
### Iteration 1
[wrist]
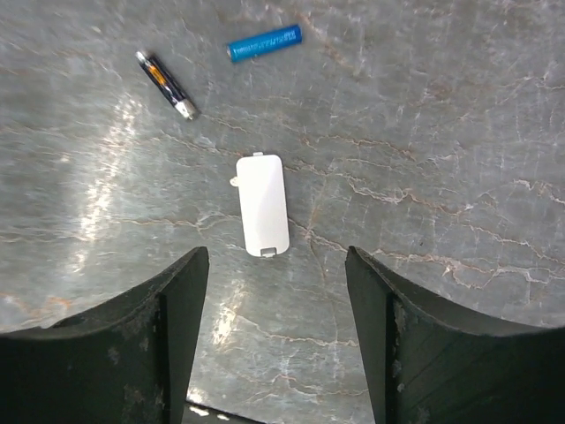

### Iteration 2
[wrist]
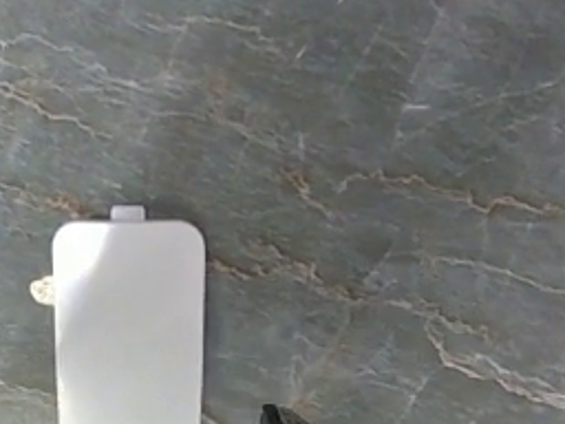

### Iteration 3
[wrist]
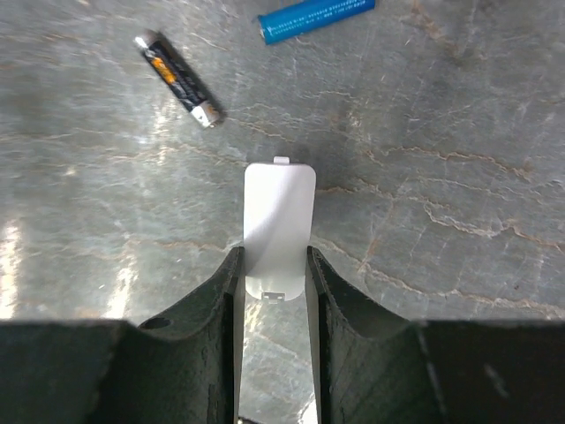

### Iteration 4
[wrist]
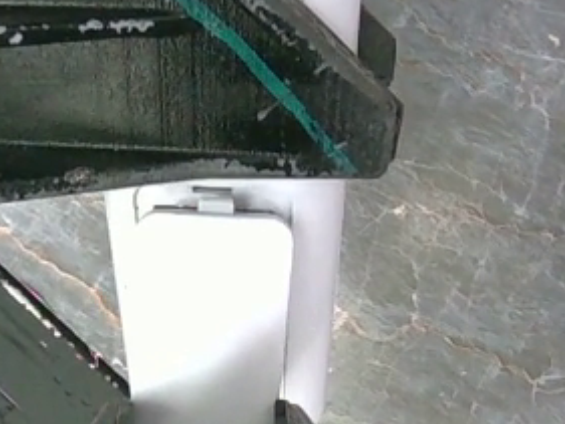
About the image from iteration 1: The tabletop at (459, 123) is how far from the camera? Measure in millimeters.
222
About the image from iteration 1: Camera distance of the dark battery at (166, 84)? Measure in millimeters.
188
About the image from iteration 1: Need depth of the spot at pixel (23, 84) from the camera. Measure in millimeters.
187
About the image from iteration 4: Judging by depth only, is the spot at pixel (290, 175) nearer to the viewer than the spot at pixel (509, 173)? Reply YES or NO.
YES
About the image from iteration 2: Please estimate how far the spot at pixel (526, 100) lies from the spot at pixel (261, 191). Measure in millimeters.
46
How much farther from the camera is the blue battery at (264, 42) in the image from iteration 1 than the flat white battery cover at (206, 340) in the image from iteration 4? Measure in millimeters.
55
